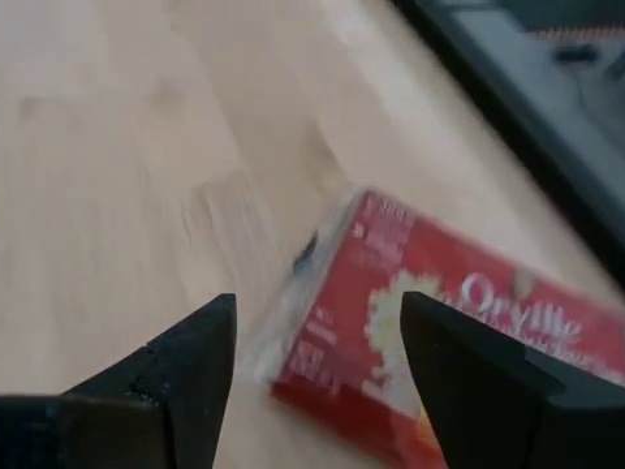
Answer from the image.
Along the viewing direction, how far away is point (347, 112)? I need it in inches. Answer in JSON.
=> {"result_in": 9}
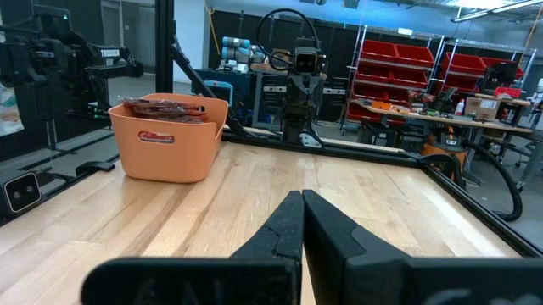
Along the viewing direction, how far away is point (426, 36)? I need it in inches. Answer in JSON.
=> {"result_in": 147}
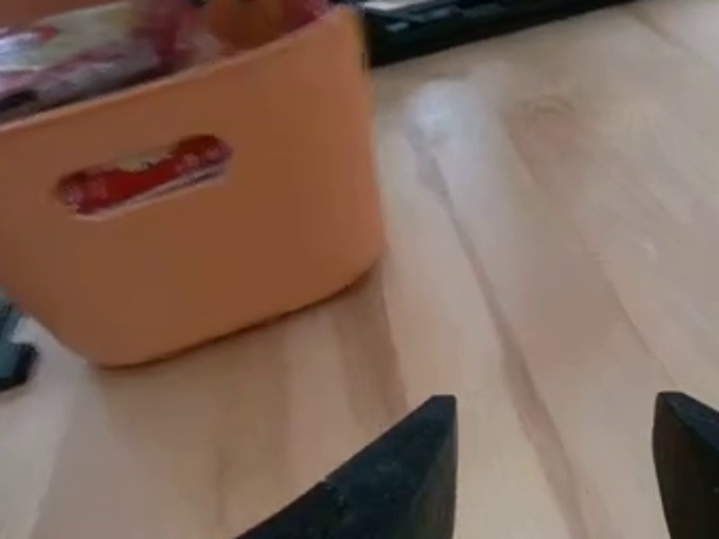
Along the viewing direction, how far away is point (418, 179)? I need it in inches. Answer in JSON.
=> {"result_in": 15}
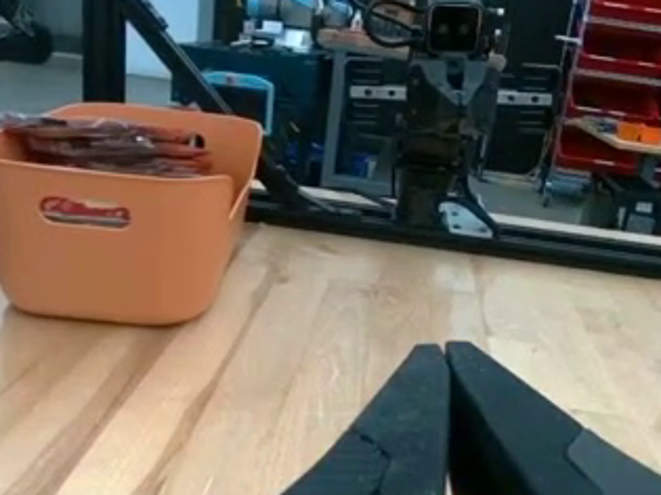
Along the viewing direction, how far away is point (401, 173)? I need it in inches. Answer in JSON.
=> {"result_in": 29}
